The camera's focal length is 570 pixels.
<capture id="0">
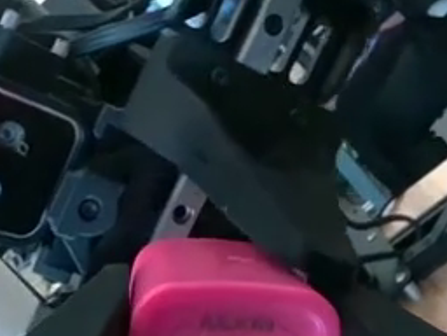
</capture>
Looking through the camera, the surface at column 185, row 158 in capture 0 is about 135 mm away.
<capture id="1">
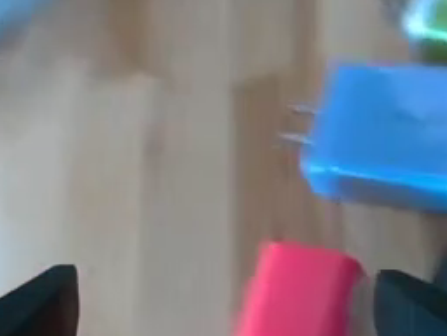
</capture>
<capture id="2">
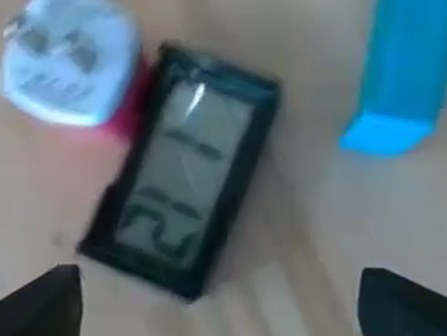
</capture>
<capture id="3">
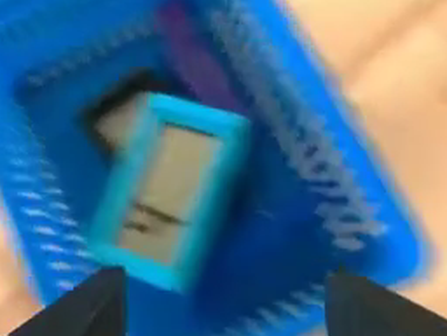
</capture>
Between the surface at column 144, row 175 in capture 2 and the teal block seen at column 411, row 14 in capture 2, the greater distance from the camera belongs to the surface at column 144, row 175 in capture 2.
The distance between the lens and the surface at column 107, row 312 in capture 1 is 237 mm.
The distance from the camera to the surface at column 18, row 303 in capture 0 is 488 mm.
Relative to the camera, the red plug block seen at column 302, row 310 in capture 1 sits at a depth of 174 mm.
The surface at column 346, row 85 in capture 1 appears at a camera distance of 210 mm.
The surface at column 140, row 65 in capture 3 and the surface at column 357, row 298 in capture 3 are 176 mm apart.
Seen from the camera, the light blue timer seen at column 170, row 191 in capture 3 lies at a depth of 190 mm.
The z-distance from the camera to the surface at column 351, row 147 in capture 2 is 161 mm.
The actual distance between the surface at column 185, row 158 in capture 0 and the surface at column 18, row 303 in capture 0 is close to 413 mm.
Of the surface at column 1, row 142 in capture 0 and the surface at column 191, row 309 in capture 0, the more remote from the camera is the surface at column 1, row 142 in capture 0.
